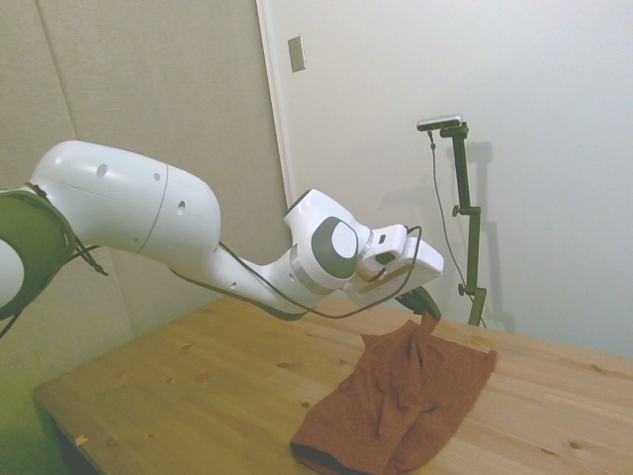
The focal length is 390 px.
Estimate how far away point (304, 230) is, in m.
0.583
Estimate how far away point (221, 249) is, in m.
0.573
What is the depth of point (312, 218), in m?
0.596
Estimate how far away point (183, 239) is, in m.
0.443
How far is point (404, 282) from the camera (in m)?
0.672
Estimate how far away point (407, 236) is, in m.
0.648
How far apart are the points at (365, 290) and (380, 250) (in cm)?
12.4
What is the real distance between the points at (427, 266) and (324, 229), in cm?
18.7
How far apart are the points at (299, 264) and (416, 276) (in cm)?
21.8
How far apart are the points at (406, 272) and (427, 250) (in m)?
0.053
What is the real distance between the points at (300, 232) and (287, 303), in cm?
11.3
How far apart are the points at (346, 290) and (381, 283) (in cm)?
7.3
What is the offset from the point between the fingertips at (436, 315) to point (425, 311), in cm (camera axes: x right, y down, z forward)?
-2.4, -1.0, -1.3
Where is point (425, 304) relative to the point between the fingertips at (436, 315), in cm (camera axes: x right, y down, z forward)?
-2.8, -2.5, -2.8
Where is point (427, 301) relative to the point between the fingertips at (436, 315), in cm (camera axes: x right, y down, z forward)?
-2.5, -3.1, -2.7
